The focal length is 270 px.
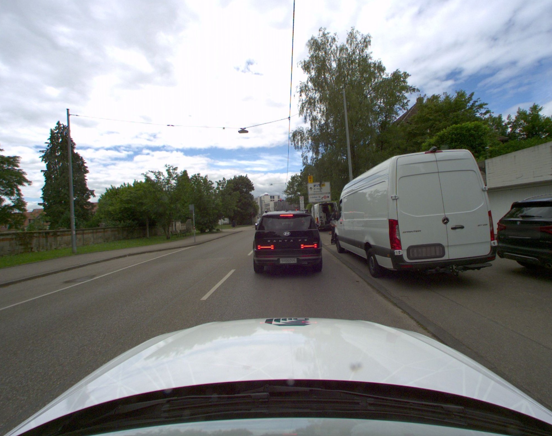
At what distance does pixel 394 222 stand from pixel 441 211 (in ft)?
2.83

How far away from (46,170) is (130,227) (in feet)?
99.3

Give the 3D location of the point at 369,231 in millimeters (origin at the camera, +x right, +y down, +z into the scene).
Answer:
(2224, 322, 6289)

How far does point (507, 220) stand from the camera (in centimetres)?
552

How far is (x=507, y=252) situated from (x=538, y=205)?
1.37 metres

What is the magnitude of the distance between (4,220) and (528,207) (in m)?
61.4

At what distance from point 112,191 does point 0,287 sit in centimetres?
2551

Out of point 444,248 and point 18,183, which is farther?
point 18,183

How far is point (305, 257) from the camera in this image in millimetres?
6730

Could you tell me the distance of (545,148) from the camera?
9203 millimetres

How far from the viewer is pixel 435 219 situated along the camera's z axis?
493 centimetres

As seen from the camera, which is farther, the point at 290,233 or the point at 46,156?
the point at 46,156

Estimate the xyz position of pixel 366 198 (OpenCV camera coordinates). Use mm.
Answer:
(2233, -460, 6571)

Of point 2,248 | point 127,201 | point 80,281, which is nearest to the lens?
point 80,281

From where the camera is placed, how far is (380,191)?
222 inches

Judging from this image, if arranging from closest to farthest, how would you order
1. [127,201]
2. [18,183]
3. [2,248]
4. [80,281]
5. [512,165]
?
[80,281] < [512,165] < [2,248] < [127,201] < [18,183]

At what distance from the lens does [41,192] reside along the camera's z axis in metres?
46.2

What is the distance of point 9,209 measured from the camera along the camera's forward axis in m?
45.9

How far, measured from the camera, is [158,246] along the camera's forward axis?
756 inches

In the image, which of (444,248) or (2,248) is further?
(2,248)

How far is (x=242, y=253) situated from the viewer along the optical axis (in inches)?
458

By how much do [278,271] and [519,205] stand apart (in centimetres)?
555

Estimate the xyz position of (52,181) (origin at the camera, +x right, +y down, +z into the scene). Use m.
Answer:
(-37.15, -5.98, 46.09)
